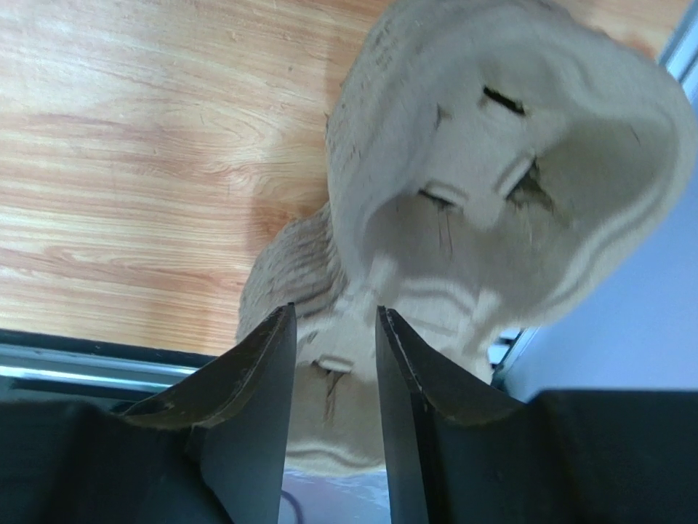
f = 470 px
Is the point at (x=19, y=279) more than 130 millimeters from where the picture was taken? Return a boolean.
True
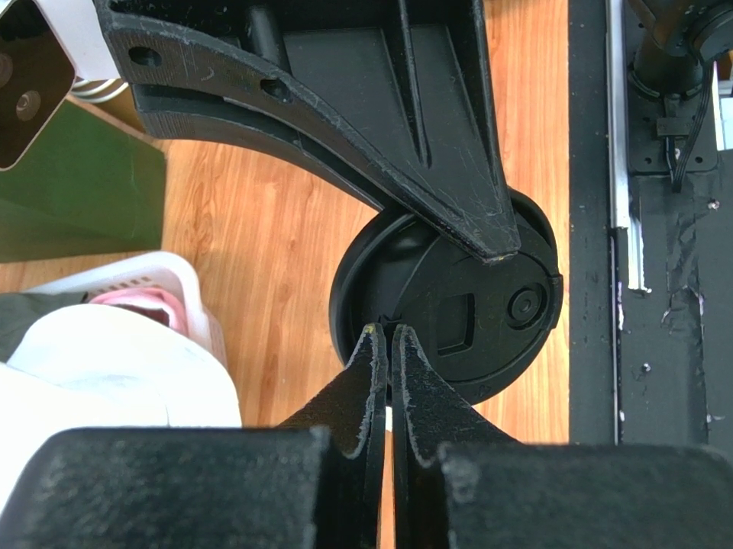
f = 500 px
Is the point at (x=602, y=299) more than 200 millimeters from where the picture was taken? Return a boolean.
True
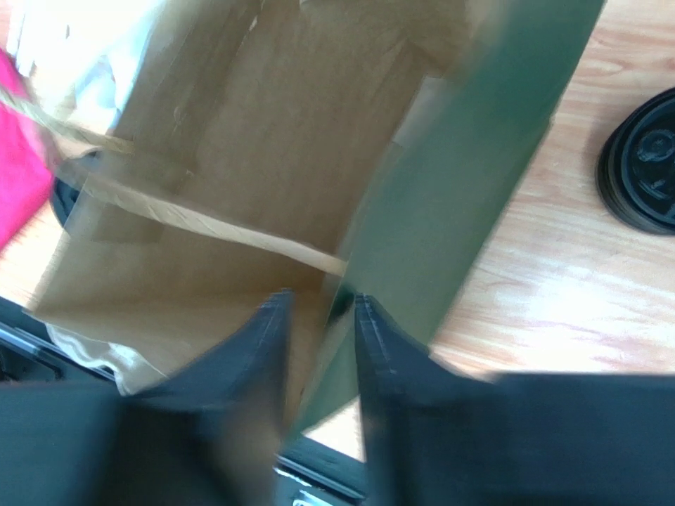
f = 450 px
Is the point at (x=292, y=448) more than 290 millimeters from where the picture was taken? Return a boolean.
True
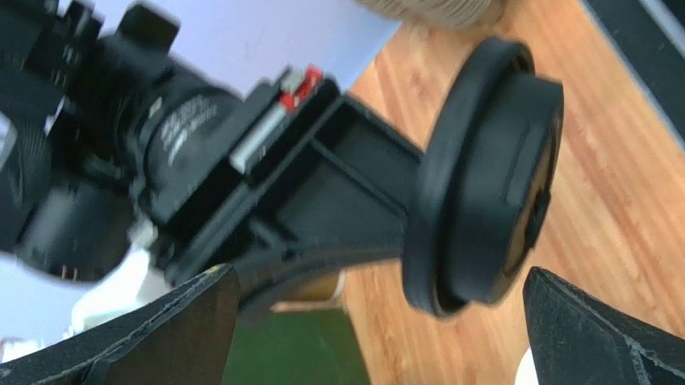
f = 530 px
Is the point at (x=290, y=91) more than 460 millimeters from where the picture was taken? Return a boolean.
False
